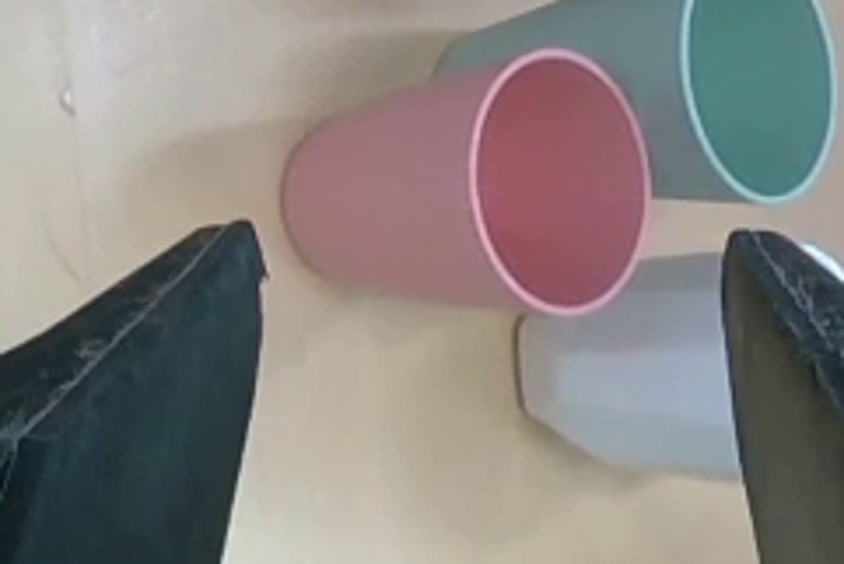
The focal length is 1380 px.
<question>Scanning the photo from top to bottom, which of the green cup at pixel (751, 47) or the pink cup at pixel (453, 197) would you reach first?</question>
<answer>the green cup</answer>
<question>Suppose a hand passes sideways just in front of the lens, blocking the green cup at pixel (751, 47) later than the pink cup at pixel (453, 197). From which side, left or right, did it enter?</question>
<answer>left</answer>
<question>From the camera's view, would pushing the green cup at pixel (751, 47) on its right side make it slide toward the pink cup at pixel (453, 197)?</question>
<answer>yes</answer>
